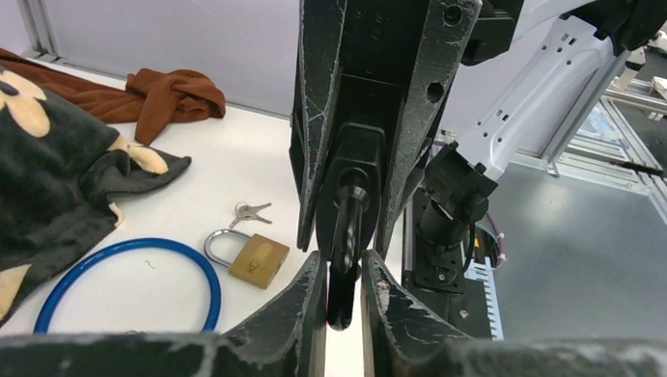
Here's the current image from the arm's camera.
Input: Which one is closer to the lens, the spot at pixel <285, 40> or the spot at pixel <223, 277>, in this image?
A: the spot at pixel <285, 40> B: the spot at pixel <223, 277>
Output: B
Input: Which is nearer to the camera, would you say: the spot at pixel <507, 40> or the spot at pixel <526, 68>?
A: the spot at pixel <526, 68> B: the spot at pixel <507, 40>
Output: B
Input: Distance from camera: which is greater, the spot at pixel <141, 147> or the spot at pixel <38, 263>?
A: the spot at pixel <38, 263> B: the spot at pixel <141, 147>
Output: B
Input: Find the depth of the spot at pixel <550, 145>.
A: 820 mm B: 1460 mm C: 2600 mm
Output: A
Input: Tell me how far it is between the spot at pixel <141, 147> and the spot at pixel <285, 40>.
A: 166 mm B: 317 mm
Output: B
